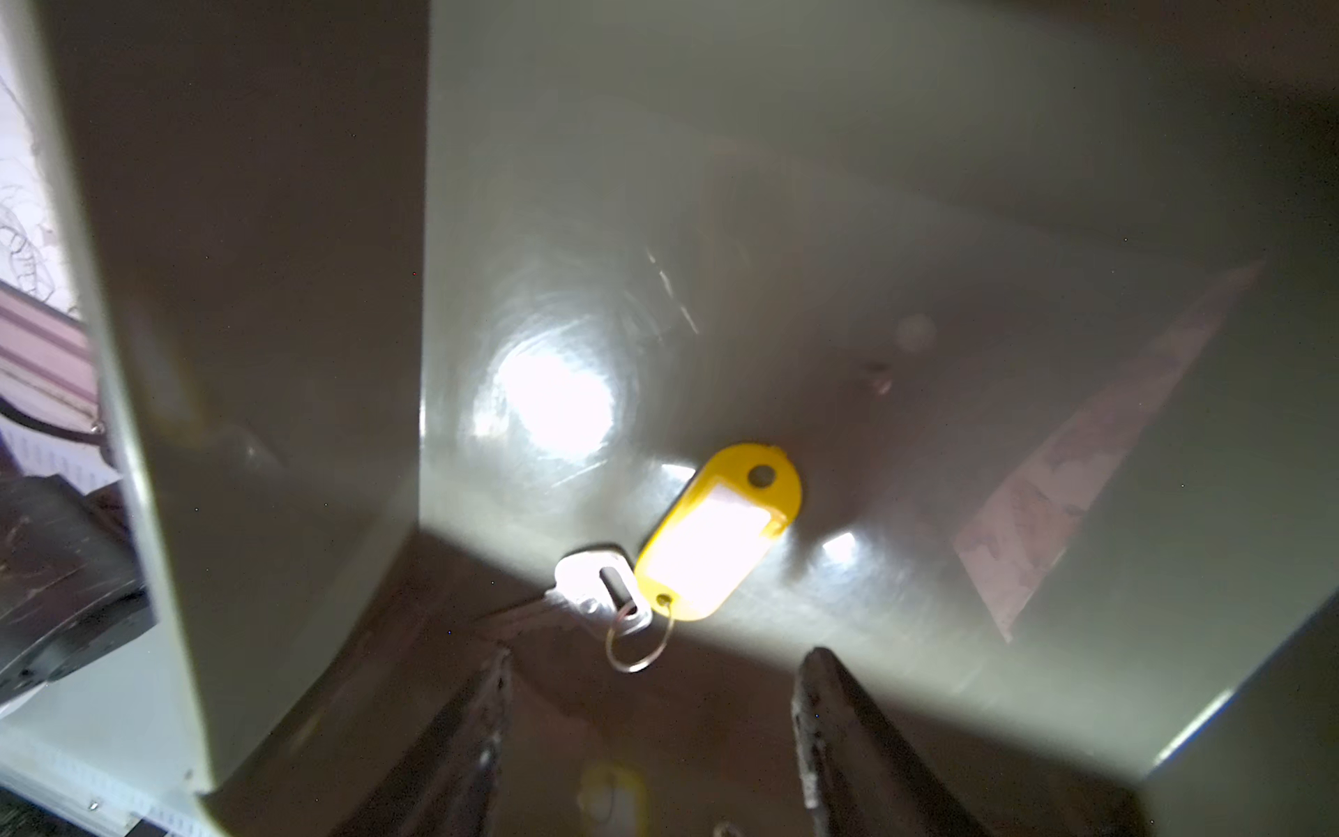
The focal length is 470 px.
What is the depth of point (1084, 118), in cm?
7.2
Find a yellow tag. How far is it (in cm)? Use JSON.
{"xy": [736, 507], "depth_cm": 10.1}
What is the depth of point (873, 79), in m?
0.07
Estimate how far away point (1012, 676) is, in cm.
11.0
